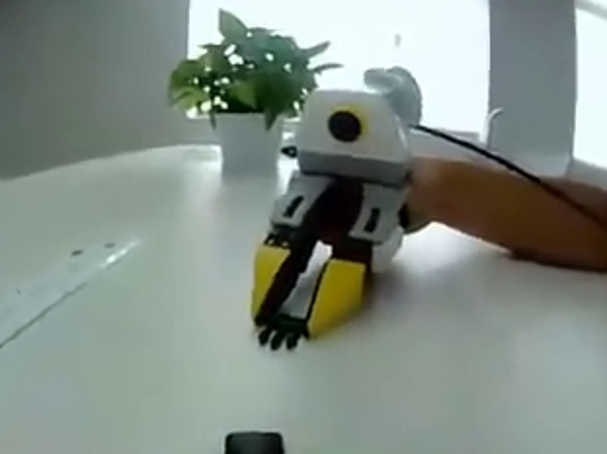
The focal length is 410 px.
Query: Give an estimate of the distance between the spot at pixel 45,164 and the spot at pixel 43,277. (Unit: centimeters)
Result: 260.6
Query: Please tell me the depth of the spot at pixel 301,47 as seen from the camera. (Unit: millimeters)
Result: 907
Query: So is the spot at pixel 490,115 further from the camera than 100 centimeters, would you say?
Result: yes
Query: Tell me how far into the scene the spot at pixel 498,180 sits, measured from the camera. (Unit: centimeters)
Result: 35.3
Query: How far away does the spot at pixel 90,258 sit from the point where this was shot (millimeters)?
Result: 300
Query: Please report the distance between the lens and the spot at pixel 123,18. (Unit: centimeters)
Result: 215.6
